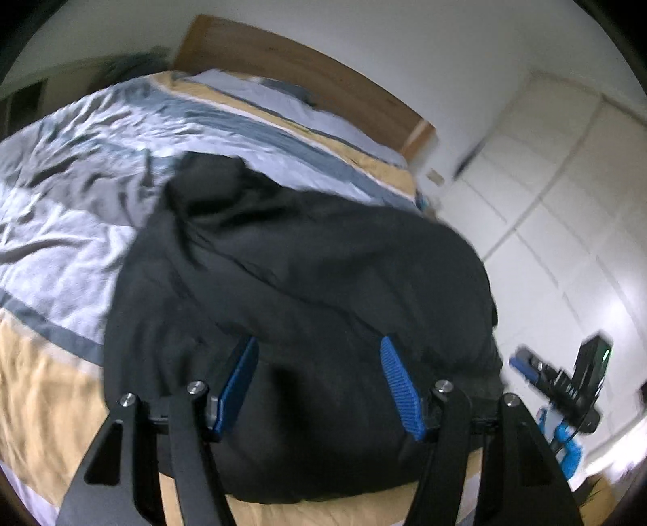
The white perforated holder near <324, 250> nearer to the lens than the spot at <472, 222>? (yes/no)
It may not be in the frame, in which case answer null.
null
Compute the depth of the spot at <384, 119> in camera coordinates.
I'd estimate 1.43m.
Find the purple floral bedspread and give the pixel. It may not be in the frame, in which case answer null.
null
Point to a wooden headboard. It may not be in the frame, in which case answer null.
<307, 69>
